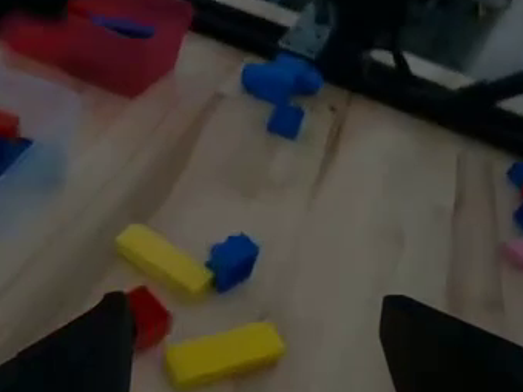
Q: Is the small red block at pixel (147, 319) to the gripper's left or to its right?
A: Left.
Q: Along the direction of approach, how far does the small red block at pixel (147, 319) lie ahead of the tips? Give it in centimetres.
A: 17.6cm along the approach axis.
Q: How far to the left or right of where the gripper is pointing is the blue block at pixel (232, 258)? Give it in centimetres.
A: Something like 0.2cm to the left.
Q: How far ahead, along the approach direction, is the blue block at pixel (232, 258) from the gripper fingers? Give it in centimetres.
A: Close to 22.4cm.
